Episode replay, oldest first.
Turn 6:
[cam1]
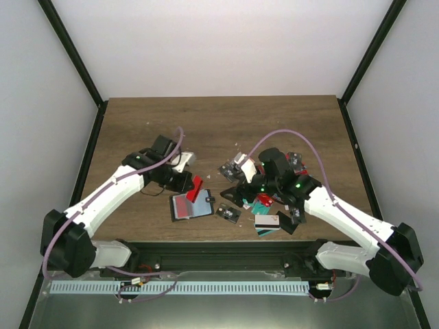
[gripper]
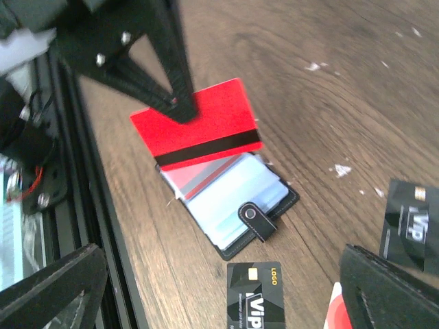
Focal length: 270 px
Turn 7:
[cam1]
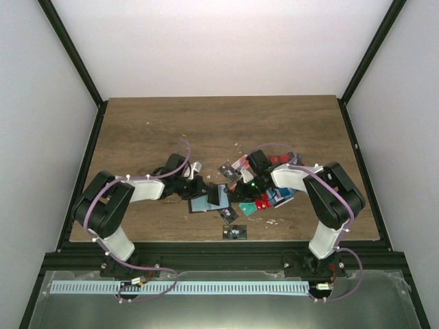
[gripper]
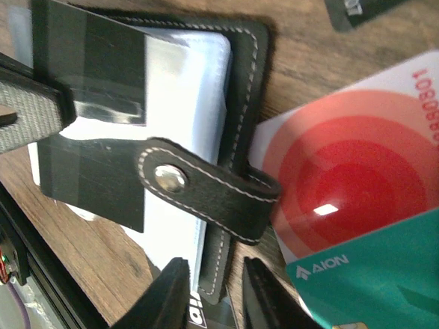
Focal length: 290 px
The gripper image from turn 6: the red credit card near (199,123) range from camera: 18.7 cm
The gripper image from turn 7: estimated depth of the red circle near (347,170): 7.6 cm
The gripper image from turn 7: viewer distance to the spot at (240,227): 8.3 cm
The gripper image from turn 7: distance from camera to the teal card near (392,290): 7.5 cm
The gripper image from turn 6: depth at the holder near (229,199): 28.9 cm
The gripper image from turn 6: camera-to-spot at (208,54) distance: 44.2 cm
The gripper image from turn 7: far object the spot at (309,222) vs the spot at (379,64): the spot at (309,222)
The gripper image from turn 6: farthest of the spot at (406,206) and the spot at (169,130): the spot at (406,206)
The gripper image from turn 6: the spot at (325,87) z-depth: 35.1 cm
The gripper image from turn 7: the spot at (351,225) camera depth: 7.8 cm
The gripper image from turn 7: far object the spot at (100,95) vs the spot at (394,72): the spot at (100,95)
